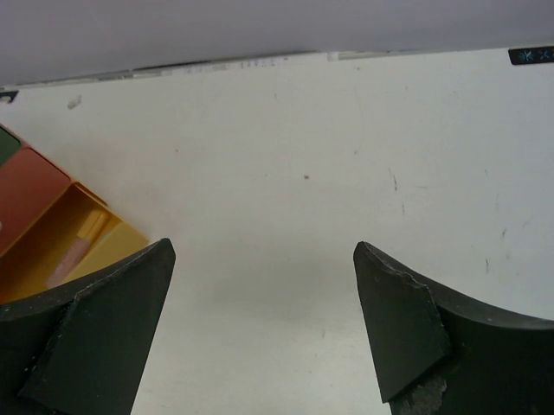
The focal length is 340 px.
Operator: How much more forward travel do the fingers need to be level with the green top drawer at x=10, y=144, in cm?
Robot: 19.0 cm from the fingertips.
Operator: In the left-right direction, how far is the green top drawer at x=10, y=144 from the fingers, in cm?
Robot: Best guess: 27.1 cm left.
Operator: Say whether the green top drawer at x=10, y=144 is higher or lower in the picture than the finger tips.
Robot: The green top drawer at x=10, y=144 is higher in the picture.
